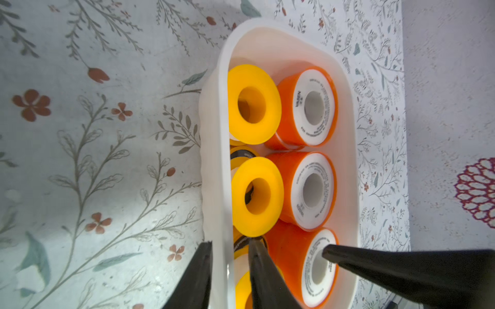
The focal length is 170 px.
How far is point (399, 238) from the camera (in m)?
0.46
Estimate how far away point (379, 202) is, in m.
0.39
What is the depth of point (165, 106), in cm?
14.4
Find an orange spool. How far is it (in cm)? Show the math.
Position in the image: (306, 170)
Edges: (297, 151), (315, 229)
Size in the image = sqrt((315 - 297)^2 + (229 - 151)^2) = 80 px
Real size ≈ 7.1 cm
Distance = focal length * real size / size in the image = 170 * 7.1 / 80 = 15.1 cm
